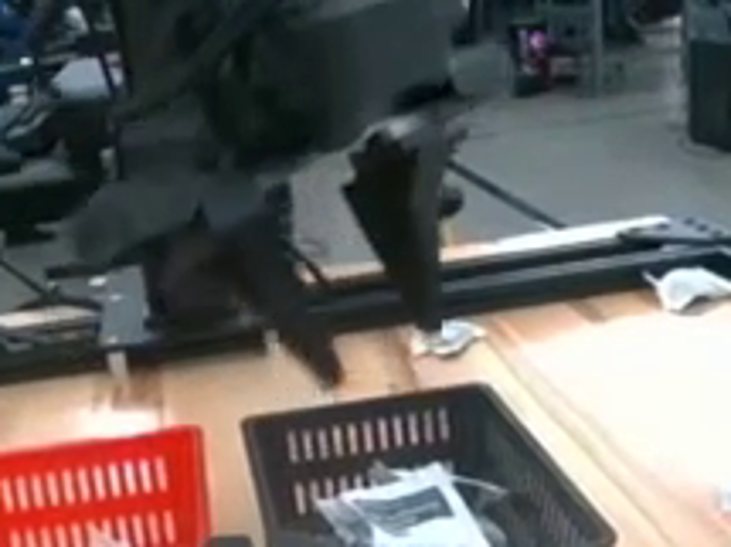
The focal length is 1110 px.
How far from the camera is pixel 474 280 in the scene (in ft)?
2.65

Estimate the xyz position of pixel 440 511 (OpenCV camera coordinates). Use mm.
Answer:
(28, 92, 432)

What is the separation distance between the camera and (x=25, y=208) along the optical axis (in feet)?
3.82

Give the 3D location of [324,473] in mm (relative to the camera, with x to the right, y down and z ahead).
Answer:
(-18, 87, 478)

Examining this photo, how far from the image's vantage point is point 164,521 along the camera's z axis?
0.47 metres

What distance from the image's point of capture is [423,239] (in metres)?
0.44

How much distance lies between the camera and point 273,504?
1.499ft

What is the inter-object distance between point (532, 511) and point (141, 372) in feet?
1.22

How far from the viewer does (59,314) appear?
810mm

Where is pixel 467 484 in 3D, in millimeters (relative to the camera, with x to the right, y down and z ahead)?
(39, 85, 451)

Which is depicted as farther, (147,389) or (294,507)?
(147,389)

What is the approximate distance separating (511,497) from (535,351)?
0.26 metres

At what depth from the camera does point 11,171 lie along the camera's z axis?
1200 mm

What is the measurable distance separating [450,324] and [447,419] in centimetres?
27.2

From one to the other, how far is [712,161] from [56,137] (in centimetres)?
388.8

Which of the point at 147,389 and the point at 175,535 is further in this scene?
the point at 147,389

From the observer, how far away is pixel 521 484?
1.462 ft

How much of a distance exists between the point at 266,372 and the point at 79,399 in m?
0.12

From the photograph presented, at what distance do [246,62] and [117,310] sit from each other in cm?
41.2

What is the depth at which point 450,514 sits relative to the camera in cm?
42.7
